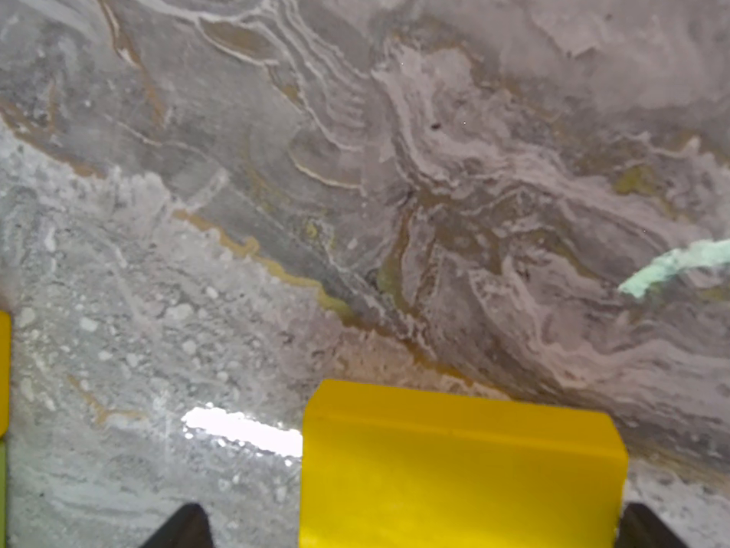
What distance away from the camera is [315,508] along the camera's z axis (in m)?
0.104

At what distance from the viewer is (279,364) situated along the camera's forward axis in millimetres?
116

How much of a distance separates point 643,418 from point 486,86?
2.76 inches

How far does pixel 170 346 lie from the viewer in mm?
121

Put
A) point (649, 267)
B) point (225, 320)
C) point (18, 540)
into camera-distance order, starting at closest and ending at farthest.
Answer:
1. point (649, 267)
2. point (225, 320)
3. point (18, 540)

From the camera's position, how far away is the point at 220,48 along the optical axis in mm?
103

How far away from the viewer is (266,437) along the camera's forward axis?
121 mm

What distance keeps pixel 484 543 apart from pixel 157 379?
0.256ft

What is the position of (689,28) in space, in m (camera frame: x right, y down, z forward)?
(0.058, -0.041, 0.085)

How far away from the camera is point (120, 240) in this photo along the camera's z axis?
0.117m

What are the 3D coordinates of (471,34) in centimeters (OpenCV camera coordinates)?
(2.0, -4.2, 9.3)

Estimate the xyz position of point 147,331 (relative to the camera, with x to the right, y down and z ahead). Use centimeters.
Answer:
(-4.8, 1.2, 12.1)

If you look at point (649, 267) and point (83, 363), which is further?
point (83, 363)

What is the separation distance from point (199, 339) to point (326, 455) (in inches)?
1.54

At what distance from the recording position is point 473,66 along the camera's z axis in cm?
9.4

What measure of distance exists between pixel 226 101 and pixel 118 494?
0.092 m

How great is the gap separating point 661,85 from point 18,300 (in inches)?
5.63

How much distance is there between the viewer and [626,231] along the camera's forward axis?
0.312ft

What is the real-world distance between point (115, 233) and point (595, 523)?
0.365ft

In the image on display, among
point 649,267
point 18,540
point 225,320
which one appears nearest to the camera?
point 649,267

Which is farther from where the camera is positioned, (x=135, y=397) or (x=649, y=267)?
(x=135, y=397)

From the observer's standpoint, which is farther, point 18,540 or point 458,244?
point 18,540

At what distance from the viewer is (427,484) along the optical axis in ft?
0.324
